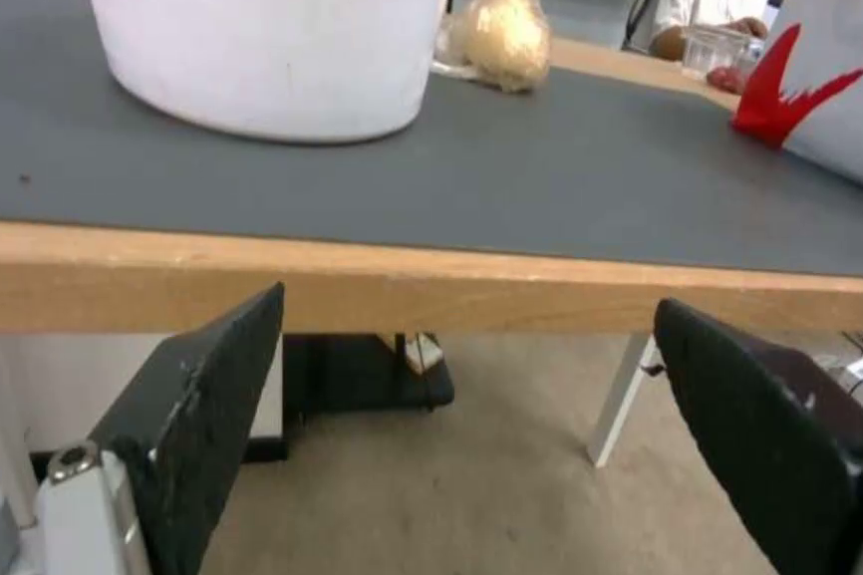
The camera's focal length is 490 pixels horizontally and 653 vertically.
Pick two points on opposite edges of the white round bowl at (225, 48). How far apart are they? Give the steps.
Real span ≈ 18.0 cm
Edge pixels: (103, 48), (433, 48)
Span in the image = 433 - 103 = 330 px
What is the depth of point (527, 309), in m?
0.234
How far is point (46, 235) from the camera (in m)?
0.177
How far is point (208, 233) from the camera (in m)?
0.196
